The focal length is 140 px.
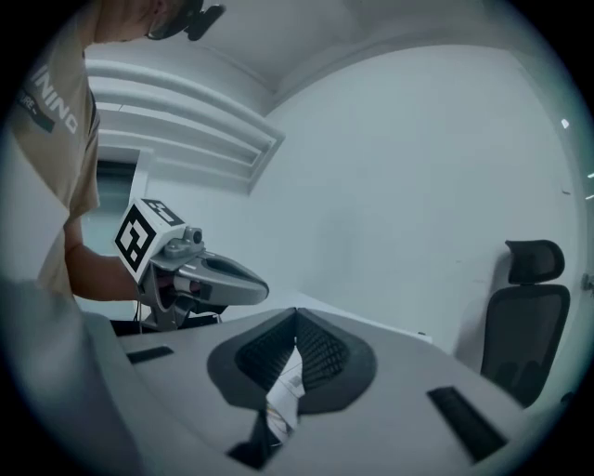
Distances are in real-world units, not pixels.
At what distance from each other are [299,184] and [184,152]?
3.280 ft

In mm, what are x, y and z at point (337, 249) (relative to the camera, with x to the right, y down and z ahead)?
(216, 65, 756)

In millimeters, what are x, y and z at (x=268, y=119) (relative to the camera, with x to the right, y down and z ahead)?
(-308, -1230, 1186)

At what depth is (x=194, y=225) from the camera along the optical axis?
0.98 metres

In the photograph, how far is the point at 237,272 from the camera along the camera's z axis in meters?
0.19

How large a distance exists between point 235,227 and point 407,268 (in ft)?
4.38

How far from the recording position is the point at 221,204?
3.774ft

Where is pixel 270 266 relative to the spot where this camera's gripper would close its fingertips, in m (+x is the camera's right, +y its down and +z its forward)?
(-0.218, 0.179, 1.005)

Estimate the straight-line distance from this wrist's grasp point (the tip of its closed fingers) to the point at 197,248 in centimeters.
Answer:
15.7

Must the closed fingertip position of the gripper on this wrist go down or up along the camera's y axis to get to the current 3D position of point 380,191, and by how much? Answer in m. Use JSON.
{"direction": "up", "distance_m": 0.282}

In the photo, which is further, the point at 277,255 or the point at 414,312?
the point at 277,255

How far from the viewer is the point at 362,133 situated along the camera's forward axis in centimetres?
64.5

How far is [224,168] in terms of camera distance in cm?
114.0

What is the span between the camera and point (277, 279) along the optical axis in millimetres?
1057

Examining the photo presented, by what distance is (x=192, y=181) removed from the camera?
94.6 cm

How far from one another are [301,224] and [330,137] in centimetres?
60.4

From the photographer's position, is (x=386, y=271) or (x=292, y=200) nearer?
(x=386, y=271)

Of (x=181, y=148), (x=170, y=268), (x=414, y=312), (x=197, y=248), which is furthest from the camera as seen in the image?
(x=181, y=148)

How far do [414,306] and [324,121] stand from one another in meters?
1.21

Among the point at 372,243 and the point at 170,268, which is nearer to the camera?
the point at 170,268

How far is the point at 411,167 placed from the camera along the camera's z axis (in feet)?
1.68

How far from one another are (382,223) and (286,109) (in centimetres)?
130.9

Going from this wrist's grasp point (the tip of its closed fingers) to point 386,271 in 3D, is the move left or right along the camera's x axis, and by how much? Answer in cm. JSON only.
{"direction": "right", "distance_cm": 42.8}

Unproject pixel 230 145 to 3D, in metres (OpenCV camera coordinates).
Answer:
(-0.618, -0.844, 1.072)

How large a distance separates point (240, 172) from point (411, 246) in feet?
4.87

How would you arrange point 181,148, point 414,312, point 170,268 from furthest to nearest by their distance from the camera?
point 181,148, point 414,312, point 170,268

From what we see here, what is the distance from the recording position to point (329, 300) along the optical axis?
774mm
